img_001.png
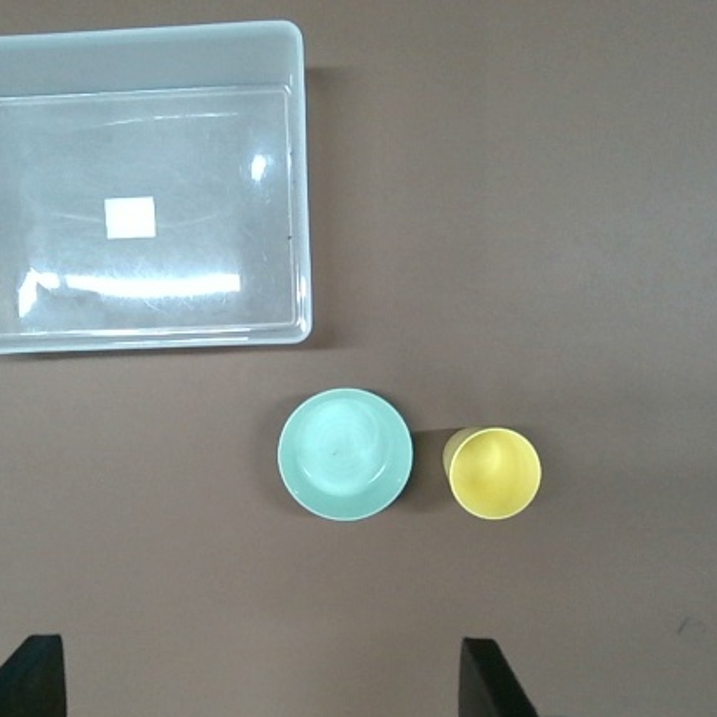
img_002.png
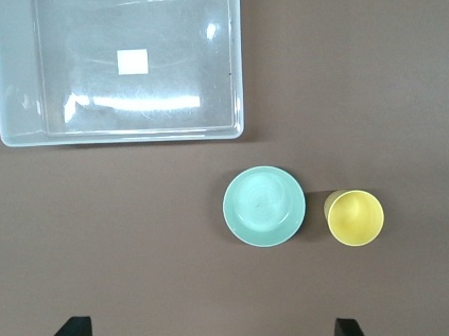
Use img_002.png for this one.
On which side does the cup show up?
right

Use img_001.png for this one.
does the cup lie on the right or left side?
right

